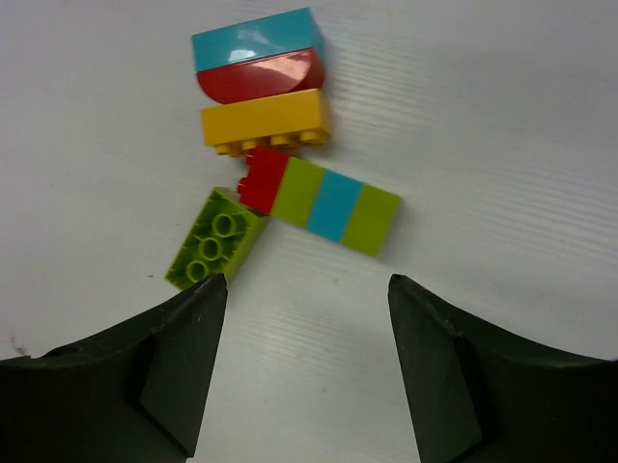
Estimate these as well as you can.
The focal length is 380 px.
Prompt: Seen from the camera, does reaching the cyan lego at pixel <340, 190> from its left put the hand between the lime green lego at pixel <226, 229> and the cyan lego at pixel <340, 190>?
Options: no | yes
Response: yes

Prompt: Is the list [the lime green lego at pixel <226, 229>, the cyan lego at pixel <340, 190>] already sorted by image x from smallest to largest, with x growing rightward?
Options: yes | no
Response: yes

